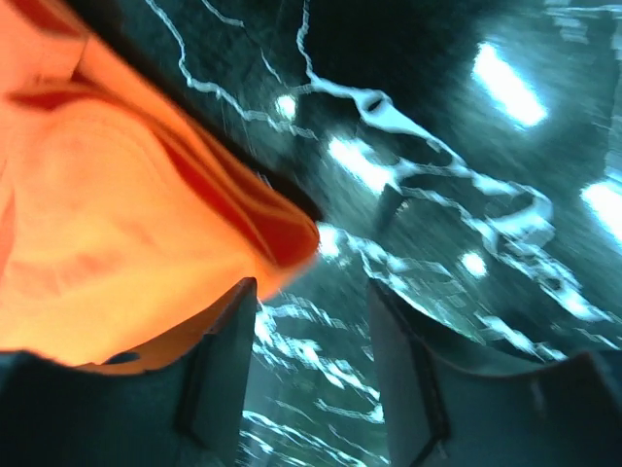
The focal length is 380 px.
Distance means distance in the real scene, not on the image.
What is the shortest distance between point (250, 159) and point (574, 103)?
4.08 inches

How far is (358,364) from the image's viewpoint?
0.229 metres

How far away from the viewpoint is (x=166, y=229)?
0.163m

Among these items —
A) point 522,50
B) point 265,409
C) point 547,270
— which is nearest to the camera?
point 522,50

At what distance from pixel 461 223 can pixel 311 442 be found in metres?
0.280

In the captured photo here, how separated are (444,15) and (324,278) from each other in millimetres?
116

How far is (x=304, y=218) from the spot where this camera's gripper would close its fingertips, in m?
0.027

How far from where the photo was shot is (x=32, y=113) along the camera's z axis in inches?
5.28

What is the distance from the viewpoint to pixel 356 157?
0.433 ft

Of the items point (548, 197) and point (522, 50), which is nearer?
point (522, 50)

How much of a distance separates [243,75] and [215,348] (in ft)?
0.270

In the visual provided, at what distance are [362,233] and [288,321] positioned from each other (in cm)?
8.1

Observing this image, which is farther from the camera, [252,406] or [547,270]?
[252,406]

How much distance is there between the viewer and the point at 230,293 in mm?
128

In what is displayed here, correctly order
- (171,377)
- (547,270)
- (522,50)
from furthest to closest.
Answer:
(547,270) > (522,50) > (171,377)

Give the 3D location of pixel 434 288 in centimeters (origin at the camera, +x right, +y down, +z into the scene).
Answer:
(5.4, 2.3, 17.1)

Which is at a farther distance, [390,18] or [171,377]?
[390,18]

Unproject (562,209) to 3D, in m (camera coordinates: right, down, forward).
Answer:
(0.086, -0.010, 0.131)

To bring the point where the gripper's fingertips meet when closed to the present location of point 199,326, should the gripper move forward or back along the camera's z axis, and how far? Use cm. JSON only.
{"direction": "back", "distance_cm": 5.3}

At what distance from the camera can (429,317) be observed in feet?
0.337

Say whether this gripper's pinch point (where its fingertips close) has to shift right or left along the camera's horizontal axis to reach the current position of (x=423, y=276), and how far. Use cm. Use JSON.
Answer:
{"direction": "right", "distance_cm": 4.9}

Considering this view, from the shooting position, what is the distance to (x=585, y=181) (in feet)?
0.401

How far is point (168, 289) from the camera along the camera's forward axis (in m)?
0.196

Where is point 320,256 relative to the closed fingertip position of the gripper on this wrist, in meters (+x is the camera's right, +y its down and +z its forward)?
(0.004, -0.011, 0.021)

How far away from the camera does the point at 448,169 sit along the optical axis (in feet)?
0.422

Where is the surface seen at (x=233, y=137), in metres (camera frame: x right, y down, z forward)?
(-0.029, -0.036, 0.136)

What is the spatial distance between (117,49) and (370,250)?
0.117 m
